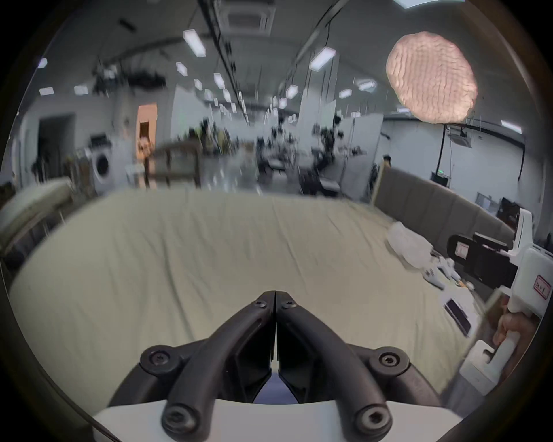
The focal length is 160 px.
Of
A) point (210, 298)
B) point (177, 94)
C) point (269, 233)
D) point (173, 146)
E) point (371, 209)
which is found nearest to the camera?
point (210, 298)

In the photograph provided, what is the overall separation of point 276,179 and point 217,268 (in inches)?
129.11

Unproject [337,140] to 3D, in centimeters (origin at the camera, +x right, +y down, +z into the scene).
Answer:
(97.7, -130.9, 231.0)

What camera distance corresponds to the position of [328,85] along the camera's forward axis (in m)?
4.519

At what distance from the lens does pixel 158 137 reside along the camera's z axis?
16.256 ft

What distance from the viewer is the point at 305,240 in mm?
586

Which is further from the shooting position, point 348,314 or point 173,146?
point 173,146

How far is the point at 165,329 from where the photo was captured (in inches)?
8.32

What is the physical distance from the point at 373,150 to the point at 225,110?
6.584 meters

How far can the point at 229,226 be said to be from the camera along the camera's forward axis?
58.5cm

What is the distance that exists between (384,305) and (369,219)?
66.8 cm

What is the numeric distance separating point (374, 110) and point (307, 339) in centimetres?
993.6

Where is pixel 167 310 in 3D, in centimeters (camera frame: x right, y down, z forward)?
(-21.9, 18.0, 24.7)

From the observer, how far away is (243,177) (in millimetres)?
3588

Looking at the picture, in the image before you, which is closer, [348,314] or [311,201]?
[348,314]

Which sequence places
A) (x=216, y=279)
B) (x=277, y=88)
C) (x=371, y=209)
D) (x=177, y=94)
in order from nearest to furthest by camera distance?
(x=216, y=279) < (x=371, y=209) < (x=177, y=94) < (x=277, y=88)

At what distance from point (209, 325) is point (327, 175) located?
443.0 cm

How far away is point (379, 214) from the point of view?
1005 millimetres

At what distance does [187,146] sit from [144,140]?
6112mm

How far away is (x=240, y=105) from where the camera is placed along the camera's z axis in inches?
237.68

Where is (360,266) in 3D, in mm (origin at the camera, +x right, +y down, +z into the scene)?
(278, 150, 483)

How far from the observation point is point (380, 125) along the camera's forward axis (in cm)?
211.9

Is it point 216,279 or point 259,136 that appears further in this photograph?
point 259,136
